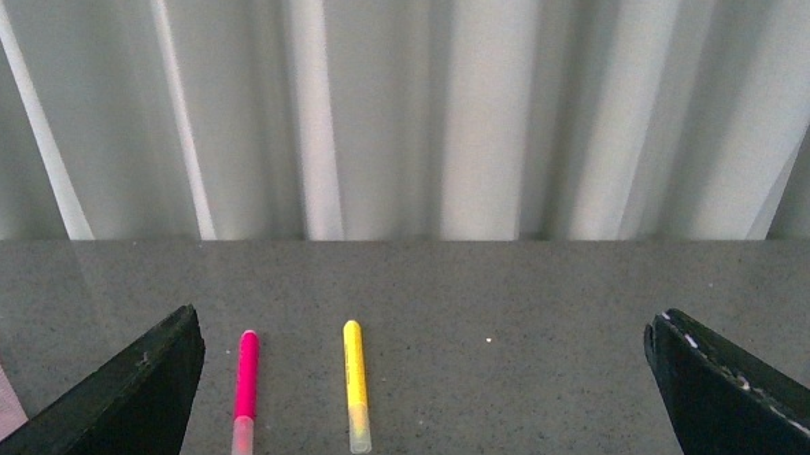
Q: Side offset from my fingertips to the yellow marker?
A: Probably 25 mm left.
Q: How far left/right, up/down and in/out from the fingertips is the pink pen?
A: 115 mm left, 281 mm down and 261 mm forward in the hand's frame.
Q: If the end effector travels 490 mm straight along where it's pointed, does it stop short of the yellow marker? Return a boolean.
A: false
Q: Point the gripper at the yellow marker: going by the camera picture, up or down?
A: Move the hand down.
